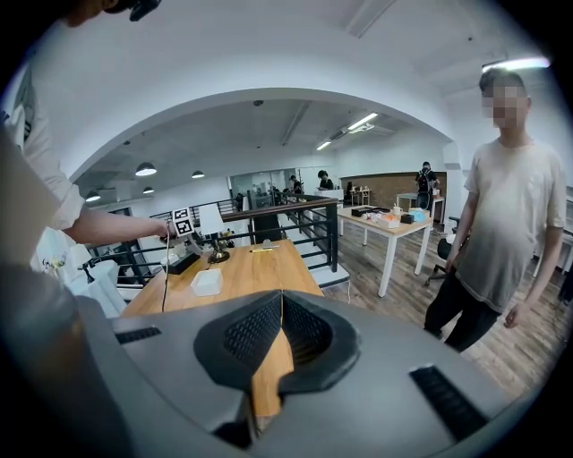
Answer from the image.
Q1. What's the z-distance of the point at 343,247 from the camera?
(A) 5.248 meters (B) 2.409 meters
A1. B

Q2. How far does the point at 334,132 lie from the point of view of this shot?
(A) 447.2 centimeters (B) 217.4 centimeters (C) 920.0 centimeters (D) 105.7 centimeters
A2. A

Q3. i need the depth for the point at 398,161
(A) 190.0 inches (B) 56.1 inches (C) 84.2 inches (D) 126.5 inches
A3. D

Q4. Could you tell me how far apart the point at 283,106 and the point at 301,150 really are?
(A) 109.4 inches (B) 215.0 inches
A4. A

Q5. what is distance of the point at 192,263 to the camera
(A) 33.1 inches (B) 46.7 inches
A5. A

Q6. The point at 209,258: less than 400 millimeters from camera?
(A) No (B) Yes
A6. A

